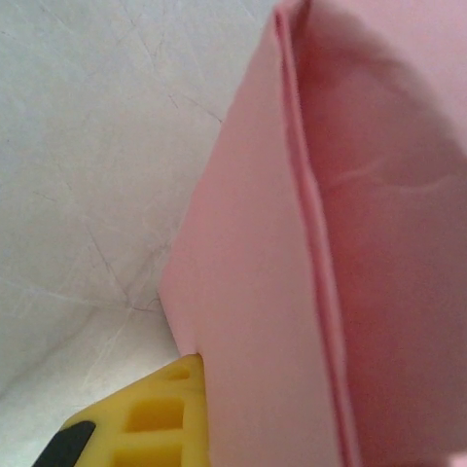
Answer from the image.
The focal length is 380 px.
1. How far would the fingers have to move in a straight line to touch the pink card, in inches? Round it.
2
